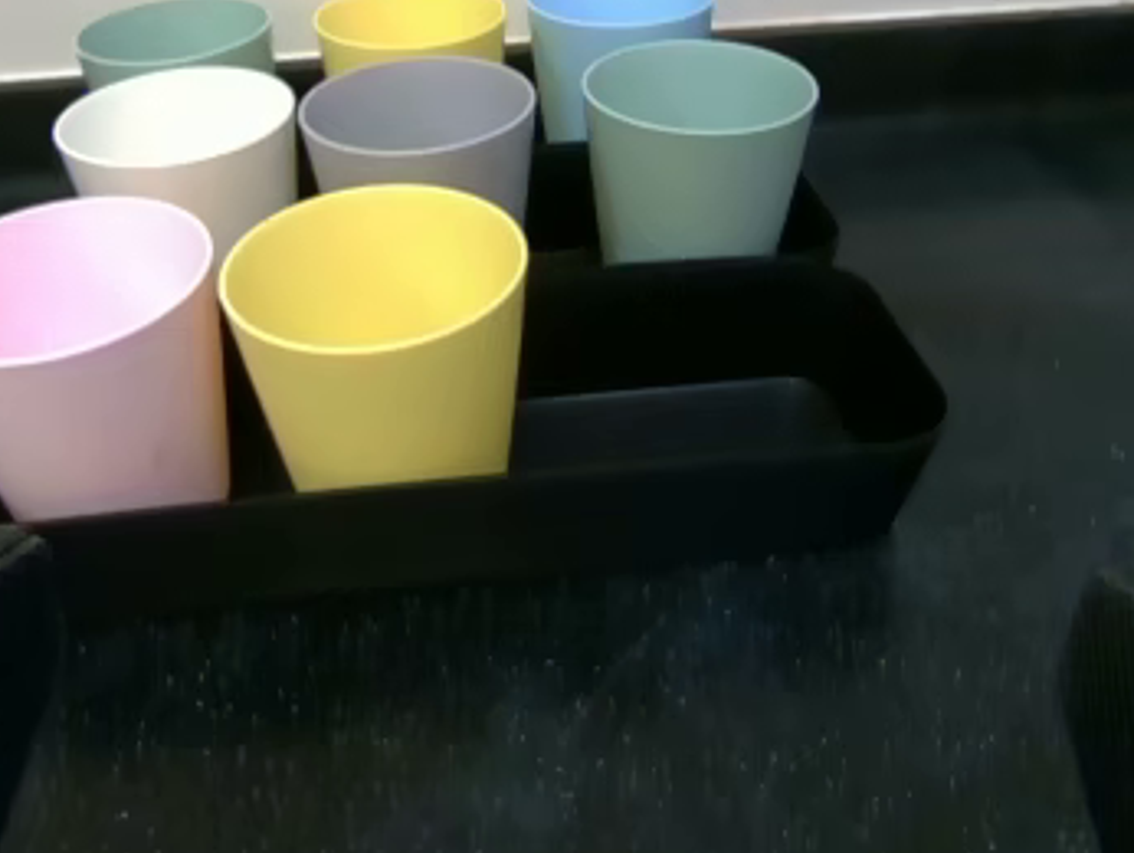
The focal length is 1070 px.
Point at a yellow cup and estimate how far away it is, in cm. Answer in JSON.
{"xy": [371, 280], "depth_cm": 29.3}
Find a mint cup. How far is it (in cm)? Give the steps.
Location: (699, 103)
Edges: (591, 154), (803, 143)
Size in the image = √((803 - 591)² + (154 - 143)²) = 212 px
Actual size ≈ 6.7 cm
Depth = focal length × actual size / size in the image = 1070 × 6.7 / 212 = 33.8 cm
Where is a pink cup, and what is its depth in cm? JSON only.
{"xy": [50, 316], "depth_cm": 28.7}
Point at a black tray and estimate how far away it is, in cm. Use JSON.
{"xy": [729, 418], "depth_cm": 33.4}
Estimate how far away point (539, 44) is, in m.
0.422
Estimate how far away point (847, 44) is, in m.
0.489
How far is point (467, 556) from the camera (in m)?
0.274
